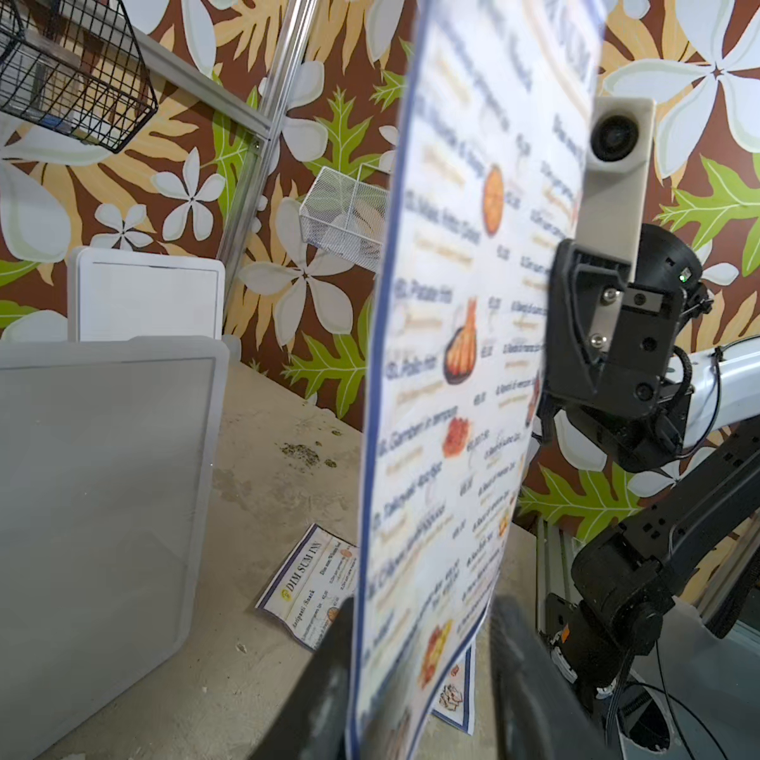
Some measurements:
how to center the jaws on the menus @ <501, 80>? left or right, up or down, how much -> 0.4 inches right / 3.8 inches up.
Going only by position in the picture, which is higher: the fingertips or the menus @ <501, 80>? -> The menus @ <501, 80>.
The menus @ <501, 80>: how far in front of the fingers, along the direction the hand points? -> About 0.5 inches.
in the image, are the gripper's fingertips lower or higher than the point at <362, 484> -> Lower.
